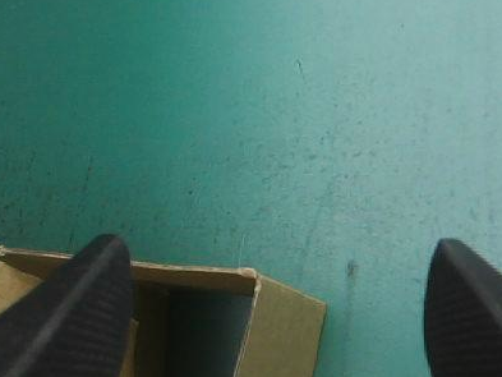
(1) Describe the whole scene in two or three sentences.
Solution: An open brown cardboard box sits at the bottom left of the view on a green, worn-looking surface. Two dark, blurry gripper fingers show at the lower left and lower right edges. The rest of the surface is clear of objects.
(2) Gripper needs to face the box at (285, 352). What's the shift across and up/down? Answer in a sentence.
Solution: That's 0.6 cm to the right and 15.2 cm down.
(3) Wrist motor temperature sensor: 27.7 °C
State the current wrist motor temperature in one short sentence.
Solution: The wrist motor temperature is 27.7 °C.
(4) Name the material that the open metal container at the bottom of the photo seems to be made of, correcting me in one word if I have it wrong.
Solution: Cardboard
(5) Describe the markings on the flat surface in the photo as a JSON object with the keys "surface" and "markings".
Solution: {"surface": "flat background surface", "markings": "scattered small dark specks and scuffs"}
